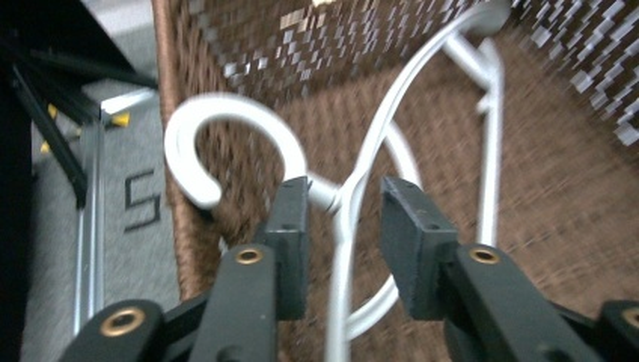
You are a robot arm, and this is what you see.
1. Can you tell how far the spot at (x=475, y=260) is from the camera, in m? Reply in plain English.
From where the picture was taken, the spot at (x=475, y=260) is about 0.07 m away.
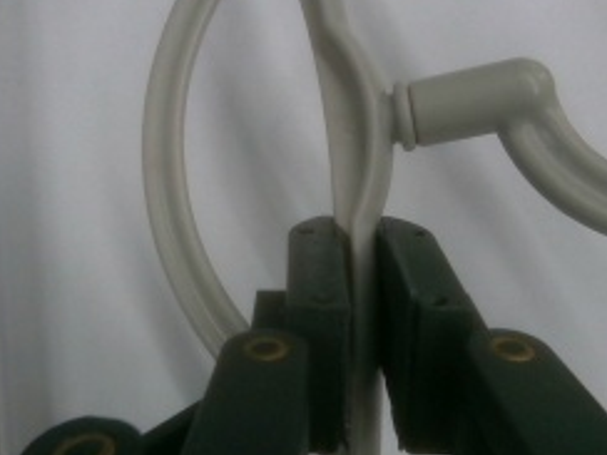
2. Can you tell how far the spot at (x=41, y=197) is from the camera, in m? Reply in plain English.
From where the picture was taken, the spot at (x=41, y=197) is about 0.15 m away.
